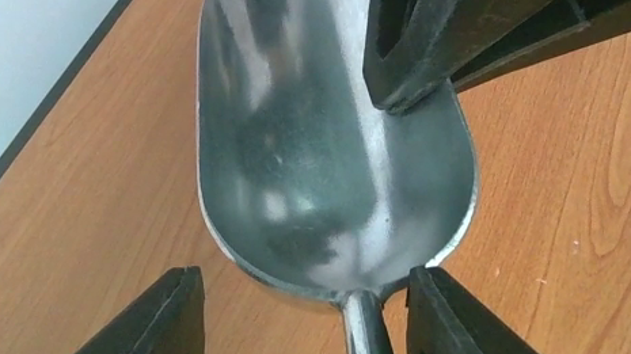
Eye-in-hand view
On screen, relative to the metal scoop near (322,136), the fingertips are lower.
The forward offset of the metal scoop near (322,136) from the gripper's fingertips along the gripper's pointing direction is 6.0 cm.
